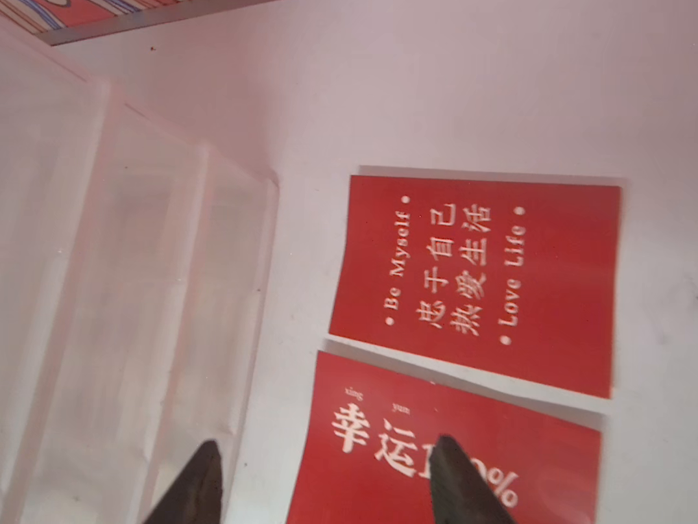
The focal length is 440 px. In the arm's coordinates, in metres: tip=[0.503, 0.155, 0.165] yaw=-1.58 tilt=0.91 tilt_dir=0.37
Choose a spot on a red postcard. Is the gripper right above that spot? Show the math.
Red postcard: pixel (479, 267)
Spot straight below the gripper: (457, 421)
Offset right in the picture: about 0.019 m
Offset up in the picture: about 0.072 m
Picture right, in the arm's axes = (cos(yaw), sin(yaw)) = (cos(-1.58), sin(-1.58)) = (-0.009, -1.000)
Picture up, in the arm's axes = (-sin(yaw), cos(yaw)) = (1.000, -0.009)
Move = offset right * picture right + offset up * picture up = 0.019 * (-0.009, -1.000) + 0.072 * (1.000, -0.009) = (0.072, -0.020) m
Goal = tip + move = (0.503, 0.155) + (0.072, -0.020) = (0.575, 0.135) m
Distance to move = sqrt(0.072^2 + (-0.020)^2) = 0.075 m
Lined up (within 0.02 m)? 0.075 >= 0.02, so no
